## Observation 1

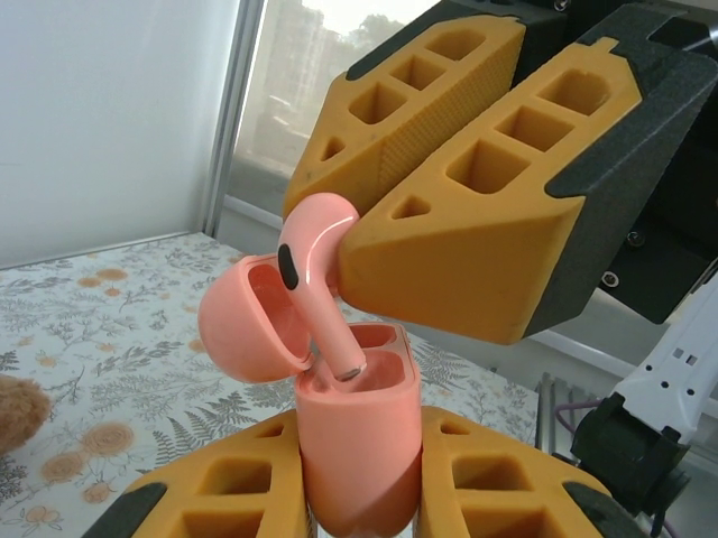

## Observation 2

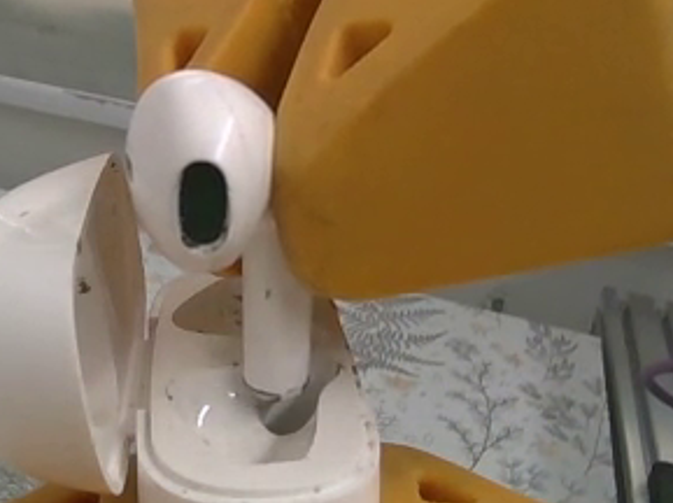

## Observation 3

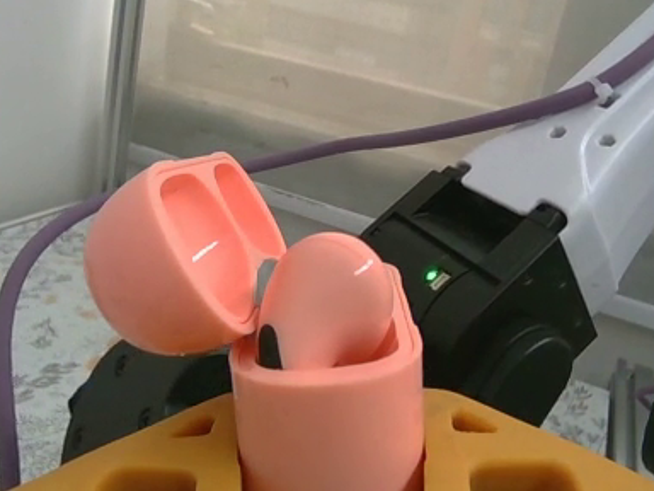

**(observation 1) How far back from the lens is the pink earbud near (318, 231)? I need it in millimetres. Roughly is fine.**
73 mm

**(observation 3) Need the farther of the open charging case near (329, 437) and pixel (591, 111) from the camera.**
Pixel (591, 111)

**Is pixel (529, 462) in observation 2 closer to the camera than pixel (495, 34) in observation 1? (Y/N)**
N

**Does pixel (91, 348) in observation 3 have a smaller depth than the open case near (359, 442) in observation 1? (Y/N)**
N

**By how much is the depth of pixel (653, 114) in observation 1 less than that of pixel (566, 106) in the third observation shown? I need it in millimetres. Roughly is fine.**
183 mm

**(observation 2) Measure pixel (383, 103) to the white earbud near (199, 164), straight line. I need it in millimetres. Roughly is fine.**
15 mm

